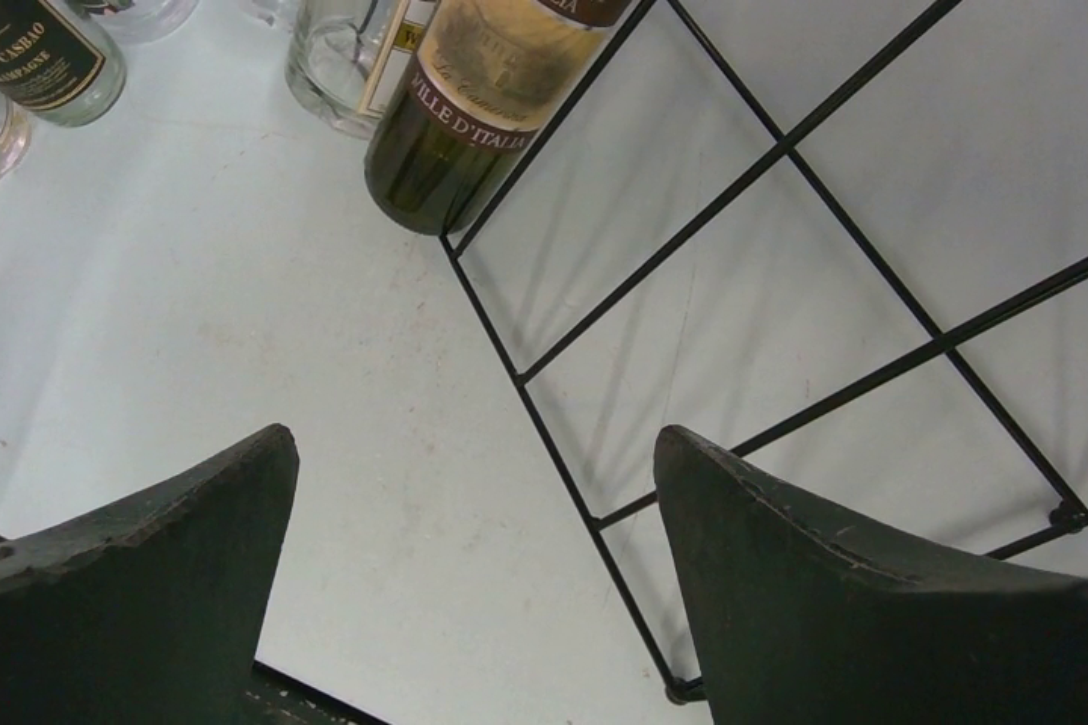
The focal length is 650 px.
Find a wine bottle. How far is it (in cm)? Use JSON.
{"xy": [508, 49], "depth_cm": 27.3}
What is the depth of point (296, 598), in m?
0.36
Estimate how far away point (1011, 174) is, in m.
0.34
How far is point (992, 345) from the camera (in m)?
0.32
